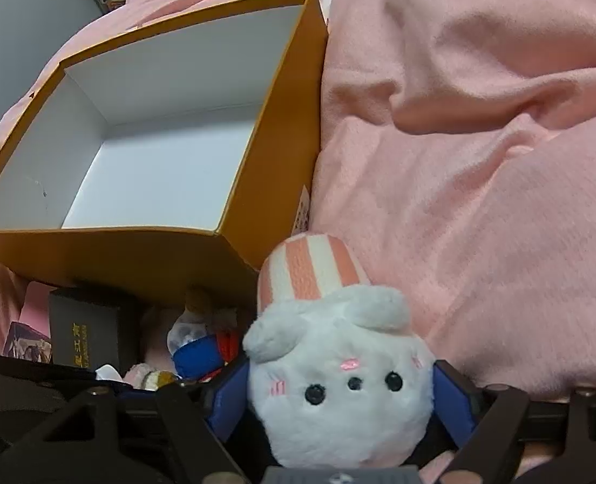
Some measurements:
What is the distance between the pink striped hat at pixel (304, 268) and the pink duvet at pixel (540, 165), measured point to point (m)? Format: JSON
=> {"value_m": 0.100}
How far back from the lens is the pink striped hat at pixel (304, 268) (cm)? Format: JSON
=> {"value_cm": 14.8}
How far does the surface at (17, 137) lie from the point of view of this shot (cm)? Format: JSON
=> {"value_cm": 32.7}
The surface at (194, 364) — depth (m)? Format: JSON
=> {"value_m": 0.228}
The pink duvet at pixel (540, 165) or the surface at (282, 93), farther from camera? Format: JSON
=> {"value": "surface at (282, 93)"}
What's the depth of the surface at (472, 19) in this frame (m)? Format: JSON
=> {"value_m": 0.164}
